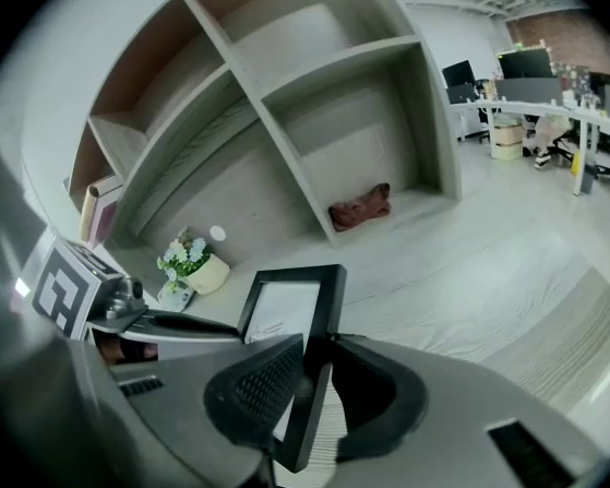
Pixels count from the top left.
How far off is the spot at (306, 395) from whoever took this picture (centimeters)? 9.5 cm
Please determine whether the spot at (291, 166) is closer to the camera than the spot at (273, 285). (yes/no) no
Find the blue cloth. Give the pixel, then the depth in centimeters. not in this picture
